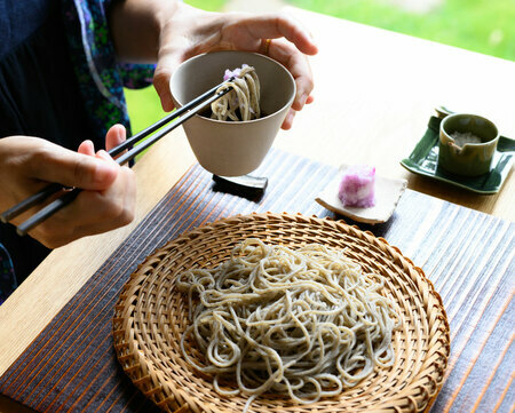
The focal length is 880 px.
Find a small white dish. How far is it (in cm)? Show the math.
Pixel: (365, 214)
Opposite edges: (316, 200), (399, 198)
Apparent size = √((399 - 316)² + (200 - 198)²) = 83 px
Physical size ≈ 6.9 cm
Depth = focal length · physical size / apparent size = 880 · 6.9 / 83 = 73.2 cm
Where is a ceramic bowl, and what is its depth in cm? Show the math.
Pixel: (232, 134)
Opposite edges: (231, 52), (234, 175)
Apparent size = √((234 - 231)² + (175 - 52)²) = 123 px
Physical size ≈ 9.2 cm
Depth = focal length · physical size / apparent size = 880 · 9.2 / 123 = 65.8 cm
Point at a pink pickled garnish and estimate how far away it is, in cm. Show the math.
Pixel: (358, 187)
Opposite edges: (353, 206), (363, 166)
Apparent size = √((363 - 353)² + (206 - 166)²) = 41 px
Physical size ≈ 3.4 cm
Depth = focal length · physical size / apparent size = 880 · 3.4 / 41 = 73.0 cm
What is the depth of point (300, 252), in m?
0.676
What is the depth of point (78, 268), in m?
0.688
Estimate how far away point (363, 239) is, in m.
0.684
